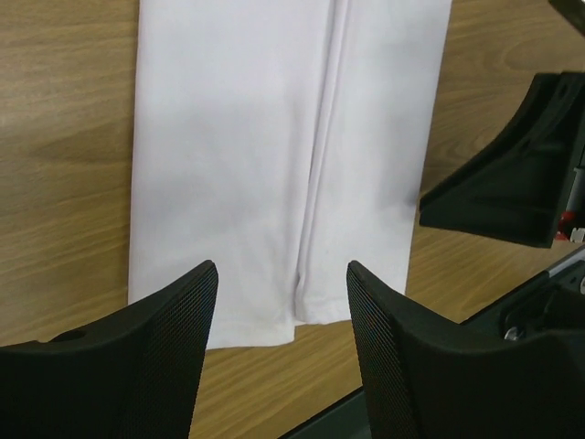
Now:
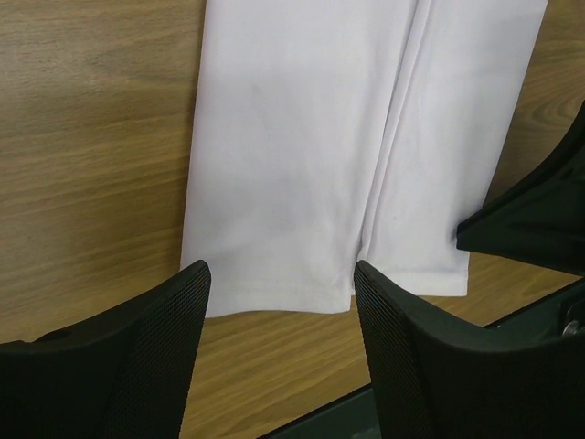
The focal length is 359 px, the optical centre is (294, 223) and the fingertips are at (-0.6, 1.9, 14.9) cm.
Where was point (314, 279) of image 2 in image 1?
[259, 316]
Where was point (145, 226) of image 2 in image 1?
[94, 289]
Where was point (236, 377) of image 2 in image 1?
[195, 417]
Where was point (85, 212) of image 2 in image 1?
[38, 282]
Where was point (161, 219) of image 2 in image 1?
[108, 281]
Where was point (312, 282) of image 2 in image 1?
[256, 318]
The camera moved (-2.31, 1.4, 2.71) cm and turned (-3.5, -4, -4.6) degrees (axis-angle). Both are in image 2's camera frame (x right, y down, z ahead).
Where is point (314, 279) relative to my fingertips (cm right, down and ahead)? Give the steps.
Same point in image 1: (259, 316)
Lens distortion: small
With the camera's turn undone = (259, 316) rotated by (3.5, 4, 4.6) degrees = (278, 291)
Shift in x = 278 - 314 = -36 px
Pixels from centre = 278 - 294 = -16 px
Depth = (focal length · move right - pixels from centre · move ahead) / shift = (359 · (-2.31) - (-16) · 2.71) / (-36) = (-829.29 - (-43.36)) / (-36) = -785.93 / (-36) = 21.8 cm
Right of the camera = (x - centre x) · depth / focal length = (314 - 294) · 21.8 / 359 = 1.2 cm
Down from the camera = (y - centre y) · depth / focal length = (279 - 223) · 21.8 / 359 = 3.4 cm
Offset = (right, down, depth) - fingertips = (1.2, 3.4, 21.8) - (-0.6, 1.9, 14.9) = (1.8, 1.5, 6.9) cm
Between the fingers? no
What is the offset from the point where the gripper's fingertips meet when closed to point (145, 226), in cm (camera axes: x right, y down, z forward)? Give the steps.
Same point in image 1: (94, 289)
Lens distortion: small
With the camera's turn undone = (94, 289) rotated by (3.5, 4, 4.6) degrees = (124, 250)
Shift in y = 250 - 226 = 24 px
Pixels from centre = 250 - 223 = 27 px
Depth = (focal length · move down - pixels from centre · move ahead) / shift = (359 · 1.4 - 27 · 2.71) / 24 = (502.6 - 73.17) / 24 = 429.43 / 24 = 17.9 cm
Right of the camera = (x - centre x) · depth / focal length = (145 - 294) · 17.9 / 359 = -7.4 cm
Down from the camera = (y - centre y) · depth / focal length = (226 - 223) · 17.9 / 359 = 0.1 cm
Offset = (right, down, depth) - fingertips = (-7.4, 0.1, 17.9) - (-0.6, 1.9, 14.9) = (-6.8, -1.8, 3.0) cm
Between the fingers? no
